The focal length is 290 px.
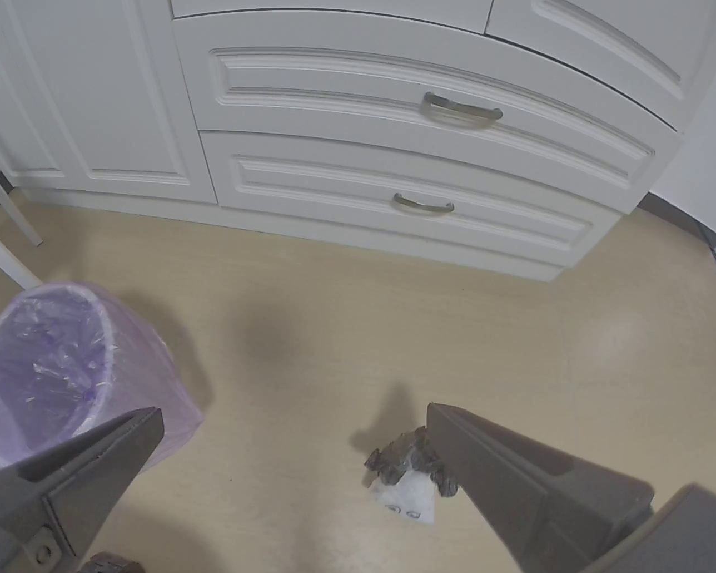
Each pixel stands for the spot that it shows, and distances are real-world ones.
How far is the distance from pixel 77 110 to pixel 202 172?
29.7cm

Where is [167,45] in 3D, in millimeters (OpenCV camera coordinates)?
(-249, -341, 263)

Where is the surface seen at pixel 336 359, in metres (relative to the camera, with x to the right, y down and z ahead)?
(-0.035, 0.128, 0.506)

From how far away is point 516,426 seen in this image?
49.4cm

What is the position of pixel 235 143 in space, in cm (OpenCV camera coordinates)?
(-19.6, -24.0, 41.5)

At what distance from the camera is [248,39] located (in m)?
0.273

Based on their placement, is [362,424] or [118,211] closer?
[362,424]

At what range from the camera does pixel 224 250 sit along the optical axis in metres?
0.583

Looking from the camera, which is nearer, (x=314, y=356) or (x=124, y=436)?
(x=124, y=436)

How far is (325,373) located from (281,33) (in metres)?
0.511

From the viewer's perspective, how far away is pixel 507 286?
0.660 metres

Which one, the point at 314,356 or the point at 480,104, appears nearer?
the point at 480,104

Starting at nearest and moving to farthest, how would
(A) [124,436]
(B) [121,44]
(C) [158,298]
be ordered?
(A) [124,436] < (B) [121,44] < (C) [158,298]

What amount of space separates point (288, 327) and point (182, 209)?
37.6 centimetres

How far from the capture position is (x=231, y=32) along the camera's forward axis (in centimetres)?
26.2

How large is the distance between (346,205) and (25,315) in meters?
0.541

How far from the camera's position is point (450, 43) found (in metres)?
0.279

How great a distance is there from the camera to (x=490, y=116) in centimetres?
34.3

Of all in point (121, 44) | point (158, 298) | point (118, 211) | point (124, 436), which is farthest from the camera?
point (118, 211)

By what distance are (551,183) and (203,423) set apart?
69.0 centimetres

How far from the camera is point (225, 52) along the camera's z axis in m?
0.285

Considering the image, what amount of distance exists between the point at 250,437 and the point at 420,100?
1.809 ft

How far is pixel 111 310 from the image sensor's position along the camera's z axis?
0.800 feet
